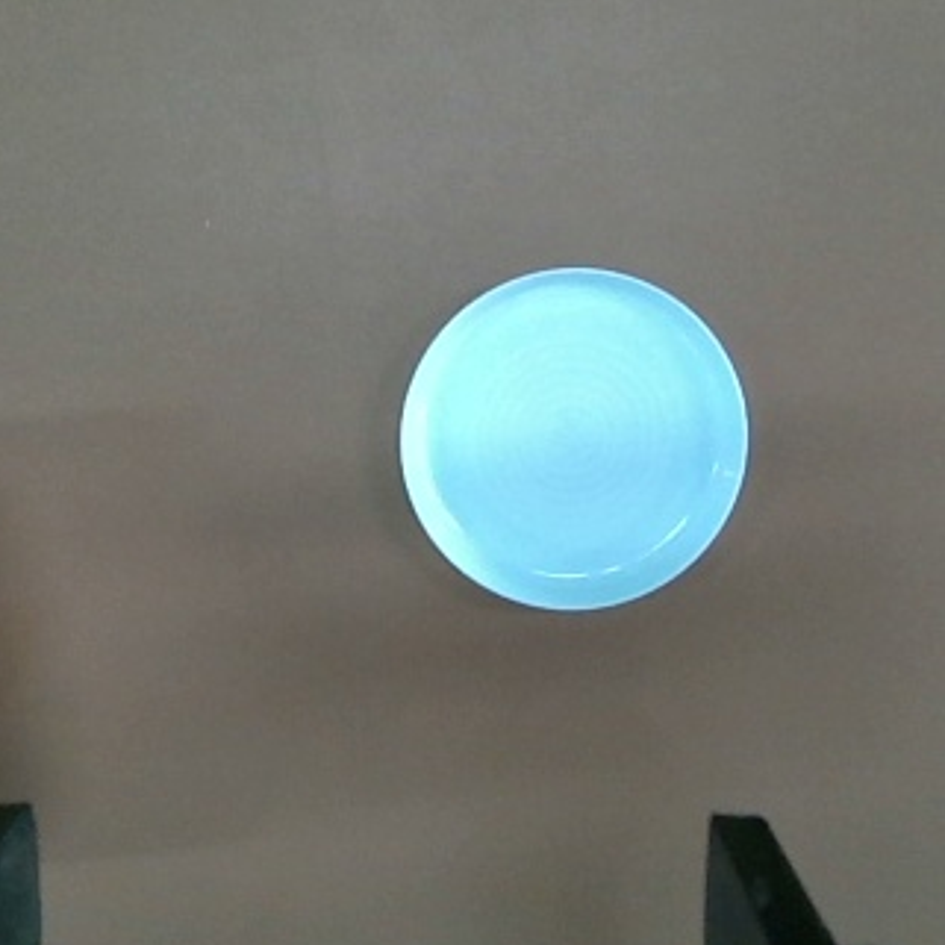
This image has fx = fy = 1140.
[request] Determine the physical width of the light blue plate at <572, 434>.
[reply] 18.3 cm
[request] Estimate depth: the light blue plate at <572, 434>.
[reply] 61.4 cm
